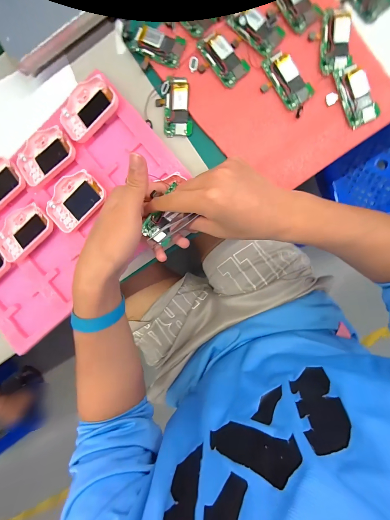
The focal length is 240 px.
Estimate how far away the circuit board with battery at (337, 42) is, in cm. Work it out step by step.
Endpoints: (331, 8), (331, 74)
Physical size ~ 8.0 cm
Size in pixels = 74 - 8 = 66 px
Depth = focal length * physical size / size in pixels = 240 * 8.0 / 66 = 29.1 cm
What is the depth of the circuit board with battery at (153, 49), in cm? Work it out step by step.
Endpoints: (130, 41), (180, 62)
Physical size ~ 7.2 cm
Size in pixels = sqrt((180 - 130)**2 + (62 - 41)**2) = 54 px
Depth = focal length * physical size / size in pixels = 240 * 7.2 / 54 = 32.0 cm
